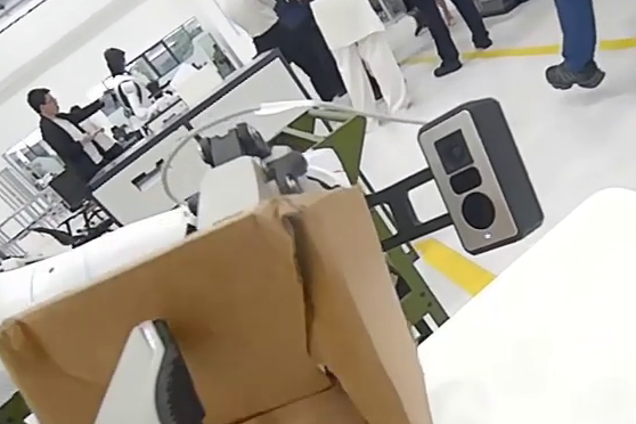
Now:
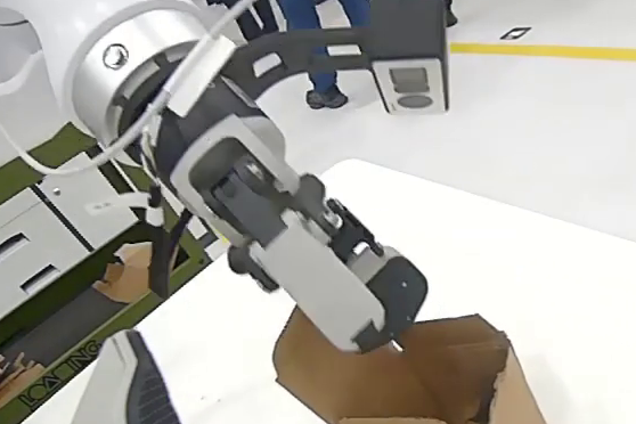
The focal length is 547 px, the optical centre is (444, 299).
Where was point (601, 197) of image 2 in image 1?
out of view
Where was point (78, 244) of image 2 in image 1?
hidden
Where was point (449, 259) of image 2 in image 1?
out of view
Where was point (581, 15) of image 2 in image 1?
out of view
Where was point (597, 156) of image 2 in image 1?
out of view
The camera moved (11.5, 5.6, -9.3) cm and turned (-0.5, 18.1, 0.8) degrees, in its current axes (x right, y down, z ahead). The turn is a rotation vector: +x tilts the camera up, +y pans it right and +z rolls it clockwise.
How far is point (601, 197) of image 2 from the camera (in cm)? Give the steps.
Same point in image 1: out of view, so can't triangulate
Estimated depth ≈ 140.4 cm
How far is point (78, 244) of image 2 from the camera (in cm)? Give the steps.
Same point in image 1: hidden, so can't triangulate
Estimated depth ≈ 169.4 cm
